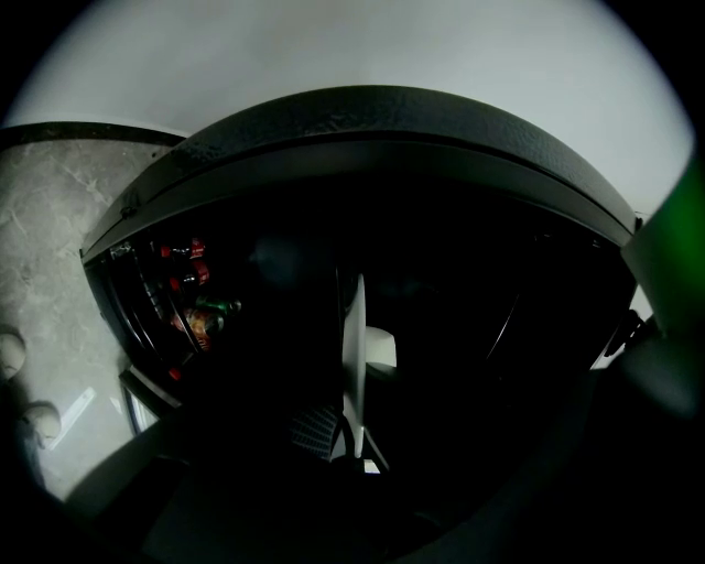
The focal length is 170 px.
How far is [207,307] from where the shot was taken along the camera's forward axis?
318 mm
